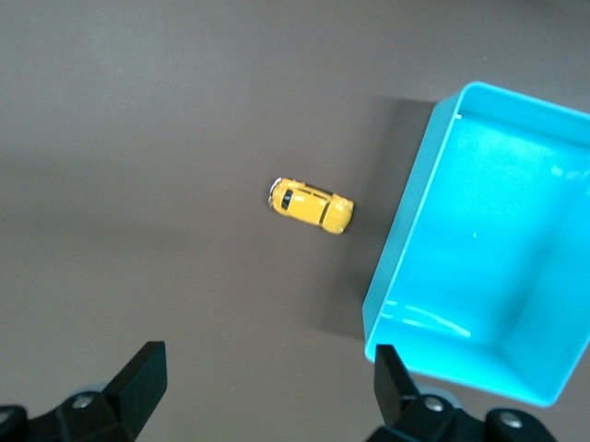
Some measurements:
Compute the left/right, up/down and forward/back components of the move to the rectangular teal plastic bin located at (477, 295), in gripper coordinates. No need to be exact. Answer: The fingertips will meet the rectangular teal plastic bin located at (477, 295) after a gripper-frame move of 11 inches right, 3 inches down and 13 inches forward.
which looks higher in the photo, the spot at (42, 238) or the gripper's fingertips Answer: The spot at (42, 238) is higher in the photo.
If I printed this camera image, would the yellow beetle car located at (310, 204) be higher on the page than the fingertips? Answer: Yes.
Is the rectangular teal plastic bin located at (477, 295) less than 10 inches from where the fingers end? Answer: No
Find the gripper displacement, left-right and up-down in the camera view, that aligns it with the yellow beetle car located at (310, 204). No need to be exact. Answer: In the plane at right angles to the fingers, the tool must move to align with the yellow beetle car located at (310, 204) by 1 inch right and 2 inches up.
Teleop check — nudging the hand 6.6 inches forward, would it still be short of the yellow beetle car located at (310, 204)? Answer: Yes
